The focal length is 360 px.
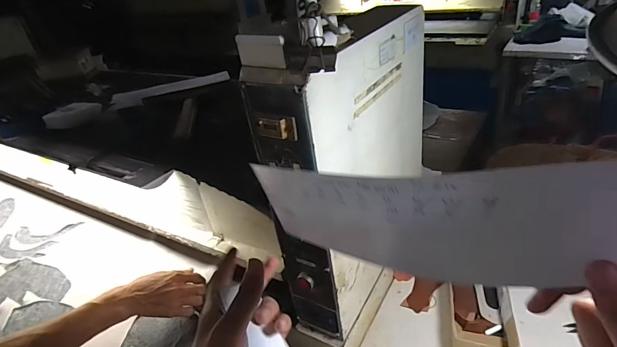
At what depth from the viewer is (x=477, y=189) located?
208mm

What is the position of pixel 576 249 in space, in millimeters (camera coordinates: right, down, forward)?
(161, 46, 203)

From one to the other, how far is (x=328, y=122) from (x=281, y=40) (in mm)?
114

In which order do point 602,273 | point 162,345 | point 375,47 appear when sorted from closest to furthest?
point 602,273
point 375,47
point 162,345

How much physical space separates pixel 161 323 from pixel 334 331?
320 millimetres

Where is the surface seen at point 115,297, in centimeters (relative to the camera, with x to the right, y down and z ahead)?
(-31.9, 20.5, 63.6)

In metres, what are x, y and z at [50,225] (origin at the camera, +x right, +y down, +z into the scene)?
(-0.743, 0.147, 1.116)

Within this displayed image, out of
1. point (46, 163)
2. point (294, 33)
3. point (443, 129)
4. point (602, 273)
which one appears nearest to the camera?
point (602, 273)

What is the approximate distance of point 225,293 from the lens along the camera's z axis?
13.88 inches

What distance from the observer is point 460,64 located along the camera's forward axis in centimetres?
242.6

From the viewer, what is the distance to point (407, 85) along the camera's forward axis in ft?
2.290

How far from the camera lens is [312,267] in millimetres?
574

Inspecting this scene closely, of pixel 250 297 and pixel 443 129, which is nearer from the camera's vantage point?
pixel 250 297

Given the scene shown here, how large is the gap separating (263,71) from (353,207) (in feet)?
0.631

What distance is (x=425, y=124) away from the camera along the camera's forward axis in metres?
1.765

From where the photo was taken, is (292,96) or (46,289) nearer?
(292,96)

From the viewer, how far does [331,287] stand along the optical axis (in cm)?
57.2

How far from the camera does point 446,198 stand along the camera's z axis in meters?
0.222

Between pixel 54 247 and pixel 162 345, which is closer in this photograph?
pixel 162 345

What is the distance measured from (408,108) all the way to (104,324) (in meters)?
0.667

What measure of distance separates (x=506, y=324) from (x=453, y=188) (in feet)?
2.092

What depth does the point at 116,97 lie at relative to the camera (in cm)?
101.9
